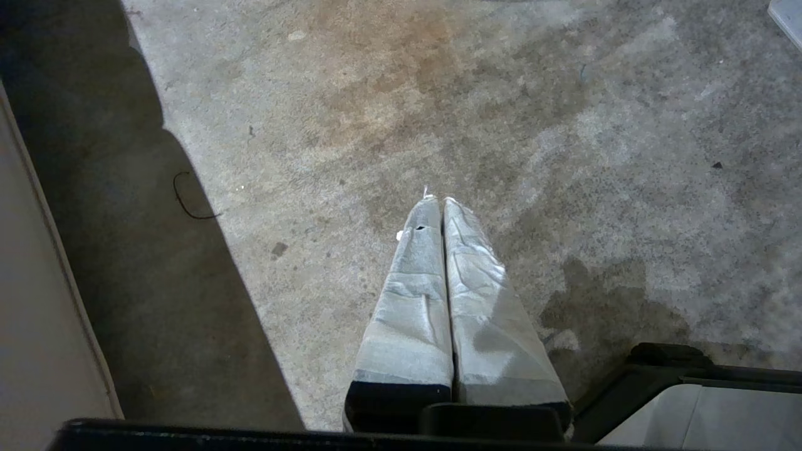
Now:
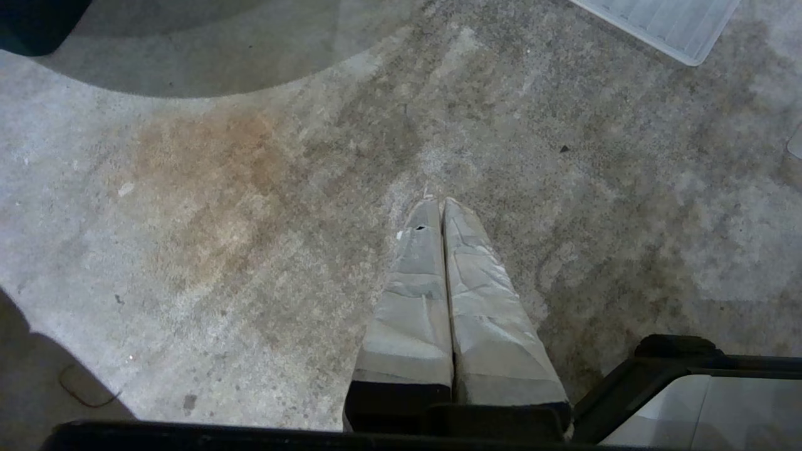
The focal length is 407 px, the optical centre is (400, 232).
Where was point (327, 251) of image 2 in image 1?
[460, 166]
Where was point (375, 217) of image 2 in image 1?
[516, 155]
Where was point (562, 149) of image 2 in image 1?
[715, 165]
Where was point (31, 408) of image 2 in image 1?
[139, 194]
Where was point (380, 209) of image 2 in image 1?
[523, 149]
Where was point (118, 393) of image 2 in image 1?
[218, 214]
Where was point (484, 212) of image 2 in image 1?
[618, 191]
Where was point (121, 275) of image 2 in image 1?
[261, 111]
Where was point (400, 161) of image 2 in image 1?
[558, 114]
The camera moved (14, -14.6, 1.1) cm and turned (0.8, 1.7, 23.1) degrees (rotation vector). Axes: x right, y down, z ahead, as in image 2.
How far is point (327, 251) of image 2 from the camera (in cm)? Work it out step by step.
Match in image 1: (460, 166)
Lens distortion: small
Corrected for the turn = (460, 166) rotated by (-0.8, -1.7, -23.1) degrees = (419, 156)
Parallax in y = 156 - 251 = -95 px
Pixels from centre = 156 - 232 = -76 px
Depth = (focal length × move down - pixels from centre × move ahead) / parallax = (407 × (-14.6) - (-76) × 1.1) / (-95) = (-5942.2 - (-83.6)) / (-95) = -5858.6 / (-95) = 61.7 cm
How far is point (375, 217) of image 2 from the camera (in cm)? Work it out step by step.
Match in image 1: (516, 155)
Lens distortion: small
Corrected for the turn = (516, 155) rotated by (-0.8, -1.7, -23.1) degrees = (465, 125)
Parallax in y = 125 - 217 = -92 px
Pixels from centre = 125 - 232 = -107 px
Depth = (focal length × move down - pixels from centre × move ahead) / parallax = (407 × (-14.6) - (-107) × 1.1) / (-92) = (-5942.2 - (-117.7)) / (-92) = -5824.5 / (-92) = 63.3 cm
